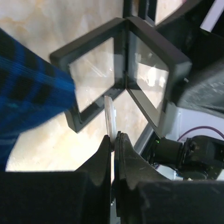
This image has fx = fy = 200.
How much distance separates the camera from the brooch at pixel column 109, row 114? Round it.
Roughly 13 centimetres.

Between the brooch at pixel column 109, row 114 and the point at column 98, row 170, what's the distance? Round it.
Roughly 5 centimetres.

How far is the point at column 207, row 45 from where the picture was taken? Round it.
Roughly 19 centimetres.

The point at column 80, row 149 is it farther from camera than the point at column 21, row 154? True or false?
True.

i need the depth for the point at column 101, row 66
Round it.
Roughly 16 centimetres.

